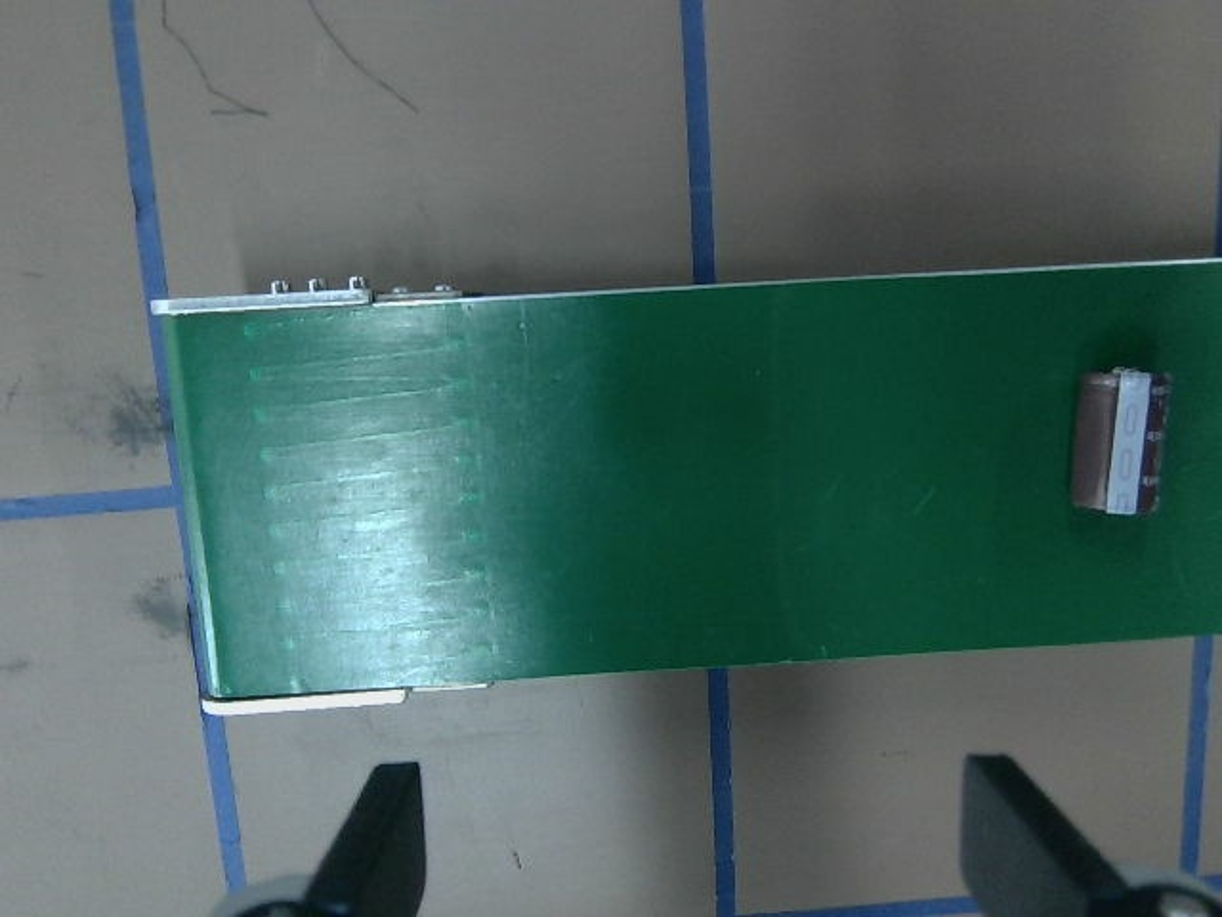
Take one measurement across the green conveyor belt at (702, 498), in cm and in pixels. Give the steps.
True span ≈ 14.8 cm
Edges: (691, 288), (712, 666)
Apparent span = √((712 - 691)² + (666 - 288)²) = 379 px
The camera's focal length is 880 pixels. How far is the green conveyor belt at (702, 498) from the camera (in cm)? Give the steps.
Distance = focal length · true span / apparent span = 880 · 14.8 / 379 = 34.4 cm
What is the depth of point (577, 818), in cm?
43.6
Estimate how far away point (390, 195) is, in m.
0.387
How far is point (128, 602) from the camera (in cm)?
41.0
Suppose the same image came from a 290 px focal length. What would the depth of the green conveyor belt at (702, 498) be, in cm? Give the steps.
Distance = focal length · true span / apparent span = 290 · 14.8 / 379 = 11.3 cm
